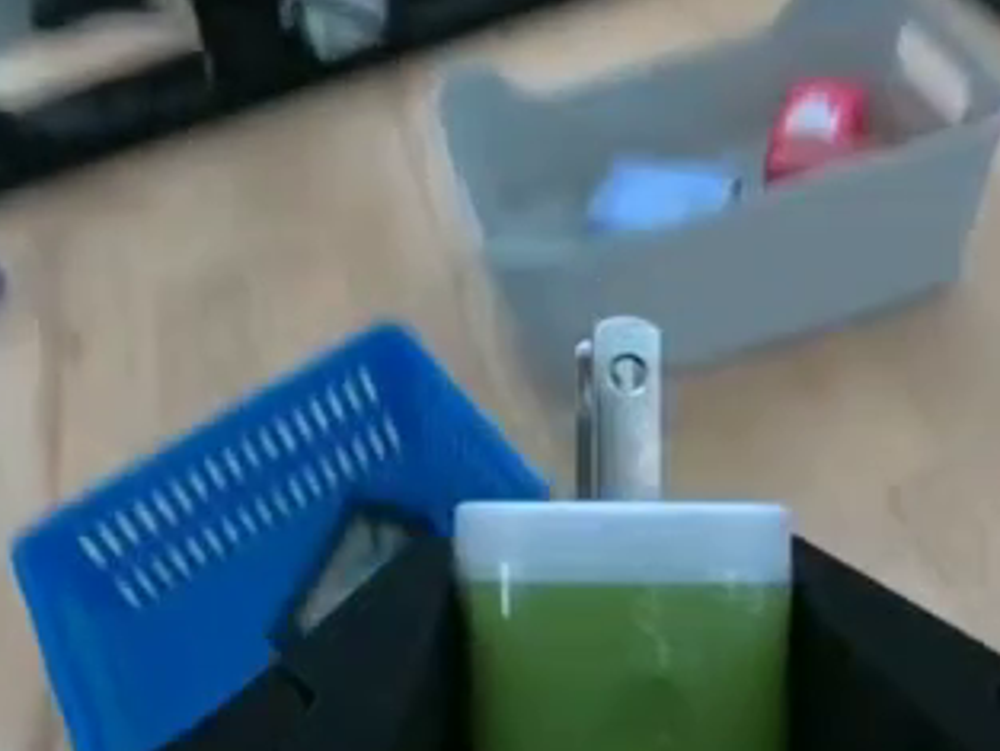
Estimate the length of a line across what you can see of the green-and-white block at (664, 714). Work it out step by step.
Actual span ~ 2.7 cm
Edges: (468, 714), (784, 714)
Span in pixels = 784 - 468 = 316 px
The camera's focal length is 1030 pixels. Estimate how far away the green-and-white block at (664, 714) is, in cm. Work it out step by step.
Depth = focal length * actual span / span in pixels = 1030 * 2.7 / 316 = 8.8 cm
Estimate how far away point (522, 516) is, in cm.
8.8
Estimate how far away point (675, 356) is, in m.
0.40
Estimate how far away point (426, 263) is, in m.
0.48
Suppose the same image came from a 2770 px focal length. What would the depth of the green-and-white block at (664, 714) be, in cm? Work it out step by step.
Depth = focal length * actual span / span in pixels = 2770 * 2.7 / 316 = 23.7 cm
